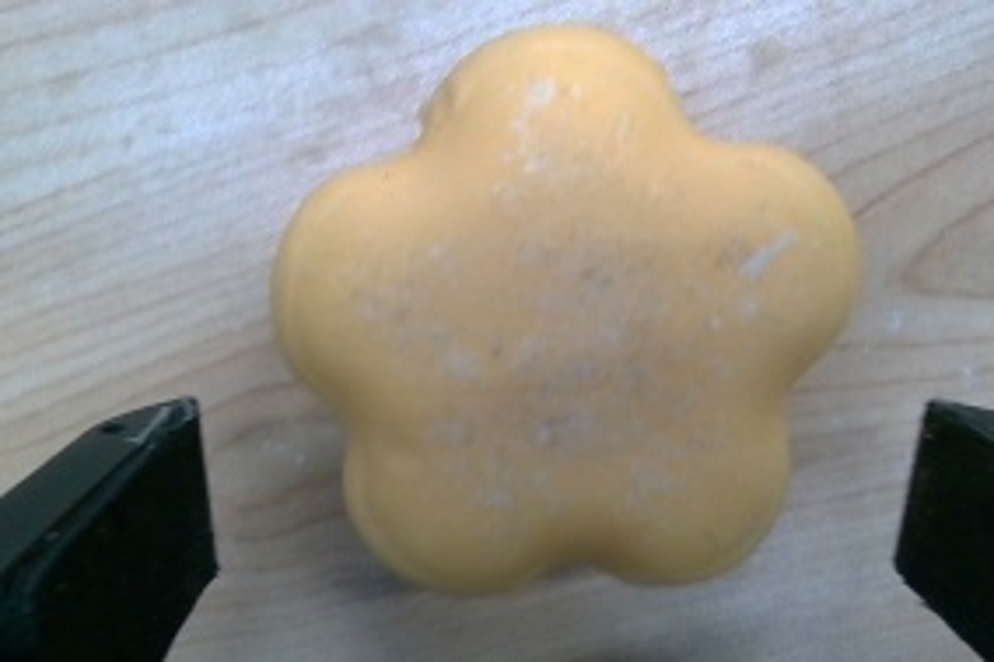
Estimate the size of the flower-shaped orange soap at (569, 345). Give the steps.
Actual size ≈ 5.8 cm
Edge pixels: (328, 183), (784, 490)
Size in the image = √((784 − 328)² + (490 − 183)²) = 550 px
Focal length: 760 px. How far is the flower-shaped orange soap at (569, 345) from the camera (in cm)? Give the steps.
Depth = focal length × actual size / size in the image = 760 × 5.8 / 550 = 8.0 cm
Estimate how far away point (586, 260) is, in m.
0.074
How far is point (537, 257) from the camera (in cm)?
7.5
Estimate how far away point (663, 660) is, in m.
0.118
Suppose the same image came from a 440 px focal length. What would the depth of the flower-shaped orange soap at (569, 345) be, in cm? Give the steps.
Depth = focal length × actual size / size in the image = 440 × 5.8 / 550 = 4.6 cm
